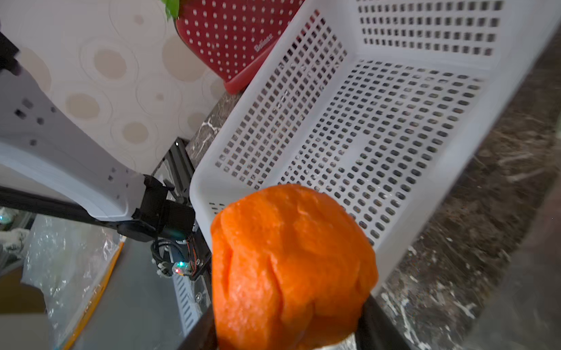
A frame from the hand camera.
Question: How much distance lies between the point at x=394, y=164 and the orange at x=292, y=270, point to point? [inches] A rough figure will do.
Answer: I'd say 9 inches.

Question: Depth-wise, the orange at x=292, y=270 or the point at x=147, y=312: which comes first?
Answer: The orange at x=292, y=270 is in front.

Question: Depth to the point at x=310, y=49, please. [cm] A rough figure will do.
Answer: The camera is 32 centimetres from the point at x=310, y=49.

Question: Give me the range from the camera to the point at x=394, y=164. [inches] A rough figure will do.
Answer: Looks like 10 inches.

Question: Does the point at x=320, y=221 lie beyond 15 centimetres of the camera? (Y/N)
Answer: N

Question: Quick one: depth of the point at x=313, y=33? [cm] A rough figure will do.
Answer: Its depth is about 32 centimetres.

